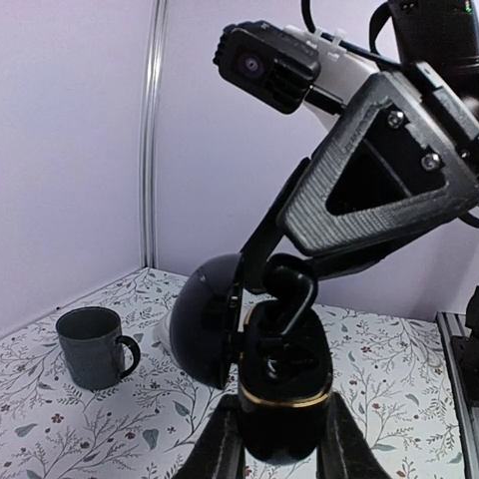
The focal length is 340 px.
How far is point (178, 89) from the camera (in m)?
0.754
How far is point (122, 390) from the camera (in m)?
0.389
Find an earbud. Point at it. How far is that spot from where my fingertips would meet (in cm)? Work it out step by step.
Where the fingertips would meet: pixel (280, 407), depth: about 9.4 cm
Earbud: pixel (289, 281), depth: about 10.4 cm
Ahead = object depth - fingertip depth = 10.4 - 9.4 = 1.0 cm
Right of the fingertips: about 0.3 cm
Down from the fingertips: about -3.7 cm
Total distance = sqrt(ahead^2 + right^2 + down^2) = sqrt(1.0^2 + 0.3^2 + (-3.7)^2) = 3.8 cm
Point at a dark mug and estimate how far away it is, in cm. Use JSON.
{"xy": [93, 324], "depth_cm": 42.0}
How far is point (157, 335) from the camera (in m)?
0.535
